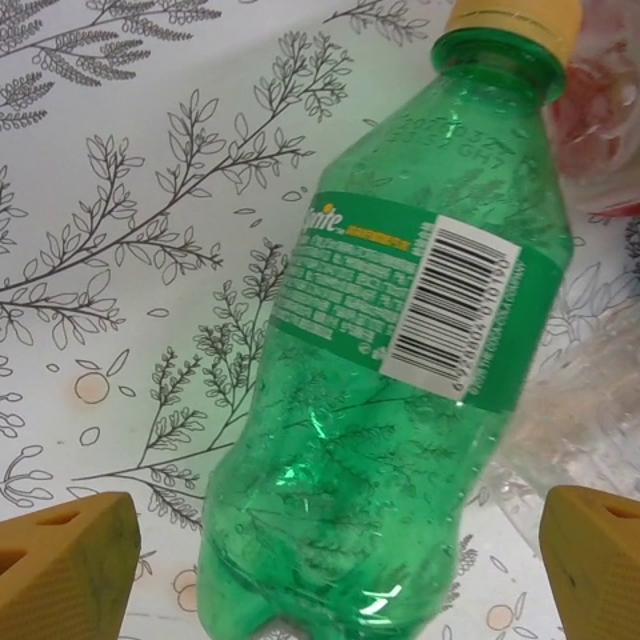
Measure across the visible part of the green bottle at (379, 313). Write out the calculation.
Actual size ~ 5.3 cm
Edge pixels: (286, 279), (527, 367)
Size in the image = sqrt((527 - 286)**2 + (367 - 279)**2) = 257 px
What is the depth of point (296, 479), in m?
0.101
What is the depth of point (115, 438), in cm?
14.9
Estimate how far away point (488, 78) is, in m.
0.115
